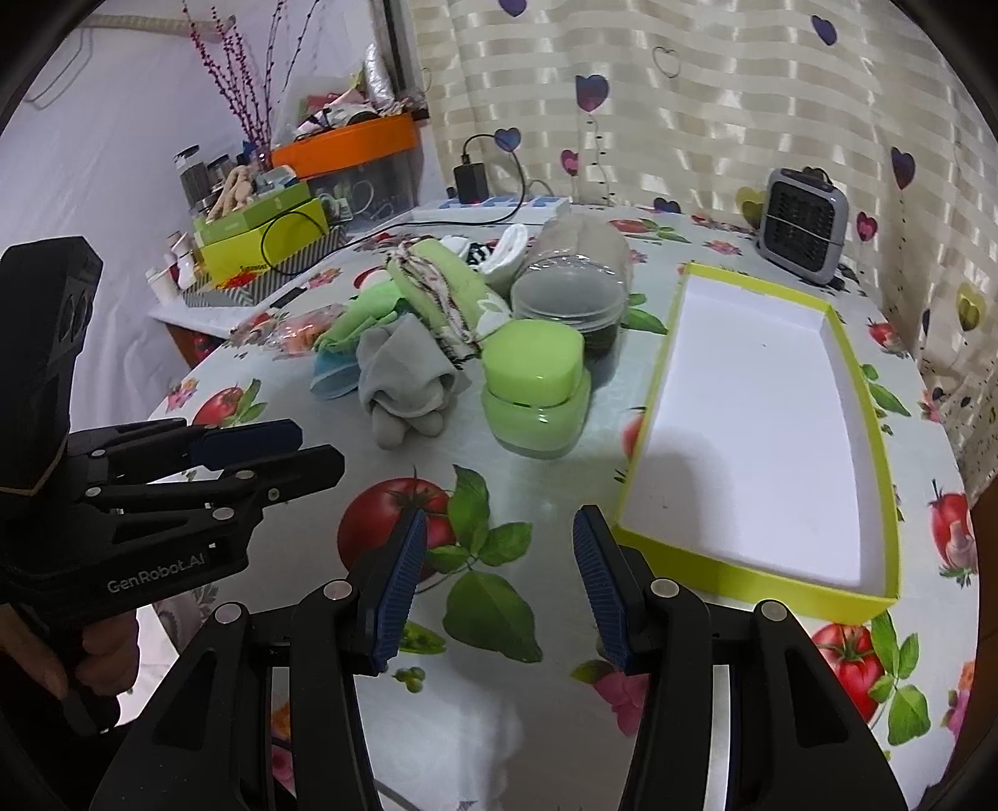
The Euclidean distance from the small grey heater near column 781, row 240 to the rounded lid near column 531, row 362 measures 433 millimeters.
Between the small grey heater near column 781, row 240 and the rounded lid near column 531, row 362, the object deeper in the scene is the small grey heater.
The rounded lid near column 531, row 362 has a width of 47 millimeters.
